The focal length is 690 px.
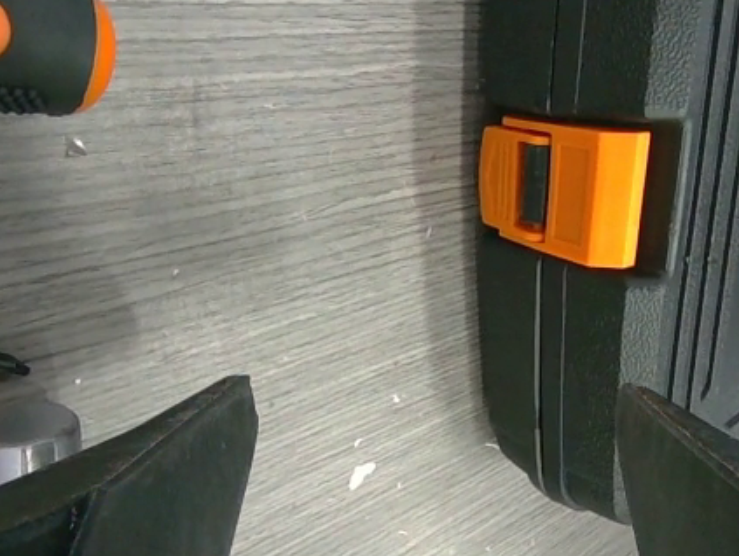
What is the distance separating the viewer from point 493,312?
0.225m

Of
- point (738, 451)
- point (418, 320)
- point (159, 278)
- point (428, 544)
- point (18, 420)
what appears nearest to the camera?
point (738, 451)

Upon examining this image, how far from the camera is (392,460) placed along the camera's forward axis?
232 mm

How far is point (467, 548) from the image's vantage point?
272 millimetres

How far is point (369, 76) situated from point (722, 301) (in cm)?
12.9

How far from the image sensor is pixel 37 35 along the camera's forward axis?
0.384 ft

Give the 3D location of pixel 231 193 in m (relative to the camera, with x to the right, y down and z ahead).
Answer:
(-0.033, -0.020, 0.173)

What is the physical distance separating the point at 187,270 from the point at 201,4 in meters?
0.060

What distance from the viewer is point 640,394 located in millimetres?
129

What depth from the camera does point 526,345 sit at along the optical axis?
0.703 feet

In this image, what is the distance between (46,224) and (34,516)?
87mm

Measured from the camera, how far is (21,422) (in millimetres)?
147

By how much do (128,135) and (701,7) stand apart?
13.7 cm

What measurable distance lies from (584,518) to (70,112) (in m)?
0.295

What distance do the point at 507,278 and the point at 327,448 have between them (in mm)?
77

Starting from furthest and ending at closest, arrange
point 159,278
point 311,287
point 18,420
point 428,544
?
point 428,544 > point 311,287 > point 159,278 > point 18,420

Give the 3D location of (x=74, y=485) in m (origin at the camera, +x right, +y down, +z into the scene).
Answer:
(-0.037, 0.026, 0.090)

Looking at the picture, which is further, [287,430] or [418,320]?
[418,320]

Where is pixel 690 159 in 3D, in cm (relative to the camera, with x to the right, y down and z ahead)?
(8.4, -3.1, 17.3)

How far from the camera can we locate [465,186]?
0.721 ft

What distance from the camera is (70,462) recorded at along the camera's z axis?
3.91 inches

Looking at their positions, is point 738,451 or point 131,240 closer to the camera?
point 738,451

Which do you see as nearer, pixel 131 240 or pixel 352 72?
pixel 131 240
